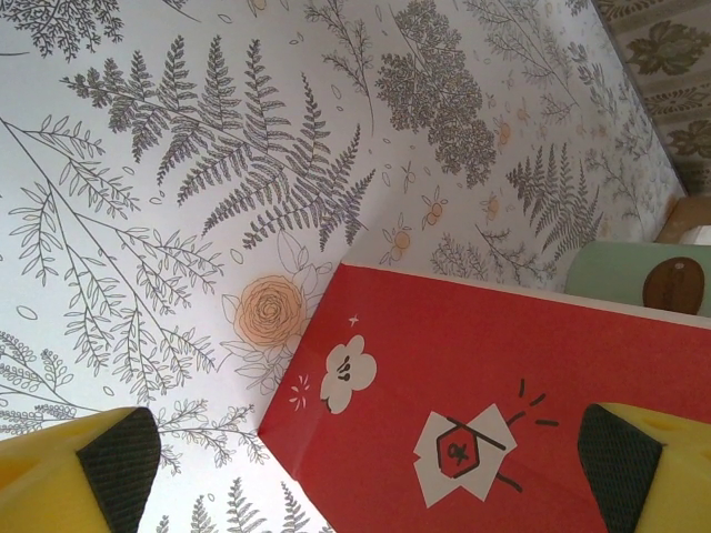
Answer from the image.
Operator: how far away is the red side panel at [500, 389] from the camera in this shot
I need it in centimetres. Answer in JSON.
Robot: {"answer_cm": 14.3}
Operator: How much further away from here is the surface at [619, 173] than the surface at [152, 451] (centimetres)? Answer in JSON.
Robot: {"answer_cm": 35.4}
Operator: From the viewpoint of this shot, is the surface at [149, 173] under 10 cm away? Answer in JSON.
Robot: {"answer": false}
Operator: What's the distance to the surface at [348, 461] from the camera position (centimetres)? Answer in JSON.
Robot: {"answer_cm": 17.5}
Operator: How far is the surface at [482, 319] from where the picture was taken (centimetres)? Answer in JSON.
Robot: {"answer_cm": 16.1}
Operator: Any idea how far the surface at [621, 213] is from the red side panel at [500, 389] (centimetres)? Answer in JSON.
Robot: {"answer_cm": 40.4}
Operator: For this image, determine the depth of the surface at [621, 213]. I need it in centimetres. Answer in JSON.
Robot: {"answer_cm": 45.8}
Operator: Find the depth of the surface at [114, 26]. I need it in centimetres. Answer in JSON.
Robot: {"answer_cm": 18.3}
